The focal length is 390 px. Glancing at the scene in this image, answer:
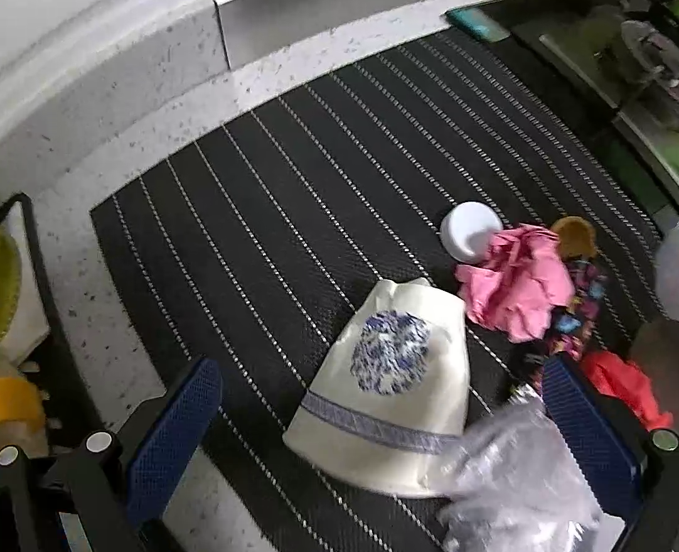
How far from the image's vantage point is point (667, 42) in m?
0.22

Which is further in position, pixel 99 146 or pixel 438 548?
pixel 99 146

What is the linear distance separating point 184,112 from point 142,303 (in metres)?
0.13

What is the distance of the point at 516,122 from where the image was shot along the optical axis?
9.01 inches

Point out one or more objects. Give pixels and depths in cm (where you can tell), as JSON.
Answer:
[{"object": "red scrap", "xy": [624, 385], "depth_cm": 13.6}, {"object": "brown cup", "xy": [577, 235], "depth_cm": 18.6}, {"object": "white cap", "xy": [470, 232], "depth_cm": 18.8}, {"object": "black rack", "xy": [34, 279]}, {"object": "striped black mat", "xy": [316, 178], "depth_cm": 21.0}]

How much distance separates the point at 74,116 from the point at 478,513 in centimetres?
29.6

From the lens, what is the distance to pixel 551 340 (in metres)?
0.16

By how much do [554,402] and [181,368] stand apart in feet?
0.53

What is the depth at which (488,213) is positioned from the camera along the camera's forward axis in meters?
0.19

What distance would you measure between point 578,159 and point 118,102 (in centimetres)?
31.2

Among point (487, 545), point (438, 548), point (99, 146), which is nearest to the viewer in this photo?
point (487, 545)

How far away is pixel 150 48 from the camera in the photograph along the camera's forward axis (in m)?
0.18

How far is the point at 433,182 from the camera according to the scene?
21.1 centimetres

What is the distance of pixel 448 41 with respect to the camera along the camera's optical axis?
0.25 metres

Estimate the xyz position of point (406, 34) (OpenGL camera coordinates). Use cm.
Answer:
(4.8, 18.7, -25.4)

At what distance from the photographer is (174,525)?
152 mm

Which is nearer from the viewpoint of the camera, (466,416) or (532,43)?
(466,416)

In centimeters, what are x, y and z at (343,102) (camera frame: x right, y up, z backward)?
(0.1, 10.9, -22.8)
